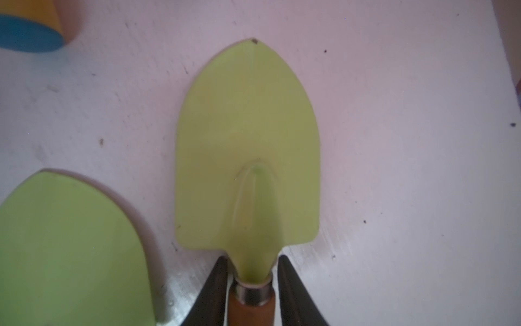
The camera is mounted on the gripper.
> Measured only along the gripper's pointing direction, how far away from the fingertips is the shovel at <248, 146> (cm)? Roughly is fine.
2 cm
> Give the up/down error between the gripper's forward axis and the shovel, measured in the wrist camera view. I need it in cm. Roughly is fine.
up: 5 cm
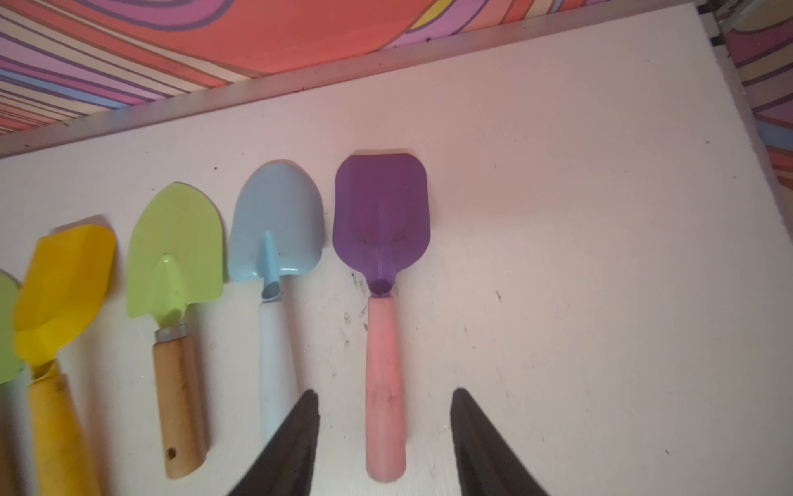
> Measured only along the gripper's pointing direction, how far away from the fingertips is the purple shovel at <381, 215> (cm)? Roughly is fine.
11 cm
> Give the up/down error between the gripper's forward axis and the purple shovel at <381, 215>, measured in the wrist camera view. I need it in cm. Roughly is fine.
up: 2 cm
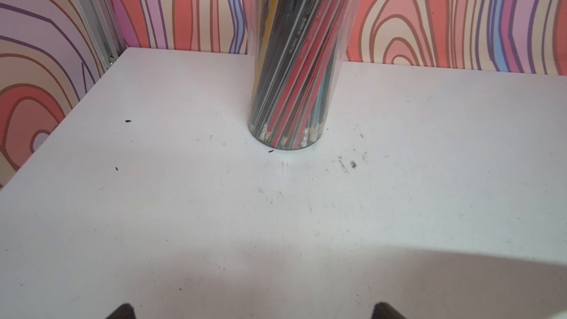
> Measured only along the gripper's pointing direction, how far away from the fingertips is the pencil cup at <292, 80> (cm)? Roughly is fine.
15 cm
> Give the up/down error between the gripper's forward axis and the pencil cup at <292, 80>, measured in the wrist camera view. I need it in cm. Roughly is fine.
up: 7 cm
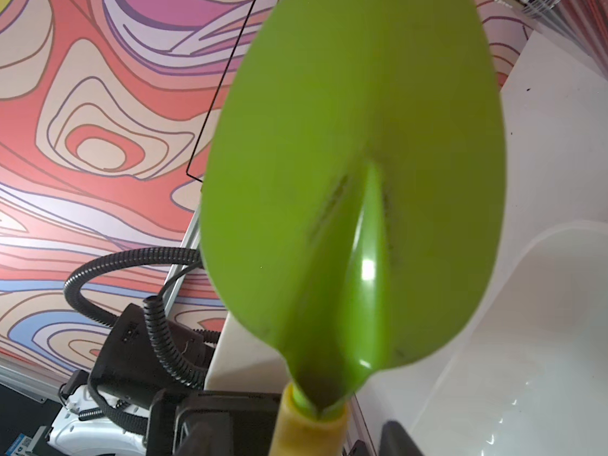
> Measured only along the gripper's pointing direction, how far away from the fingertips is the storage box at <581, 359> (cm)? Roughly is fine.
17 cm
